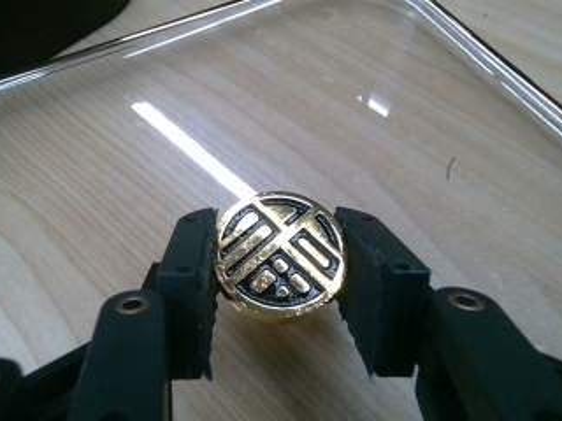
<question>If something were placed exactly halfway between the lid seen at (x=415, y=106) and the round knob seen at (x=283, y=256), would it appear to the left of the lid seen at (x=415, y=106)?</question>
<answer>Yes.</answer>
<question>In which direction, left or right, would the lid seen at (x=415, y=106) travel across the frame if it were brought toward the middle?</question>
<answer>Left.</answer>
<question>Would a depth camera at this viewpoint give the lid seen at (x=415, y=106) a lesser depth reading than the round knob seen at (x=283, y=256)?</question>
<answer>No.</answer>
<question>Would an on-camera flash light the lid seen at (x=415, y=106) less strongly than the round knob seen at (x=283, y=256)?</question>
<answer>Yes.</answer>
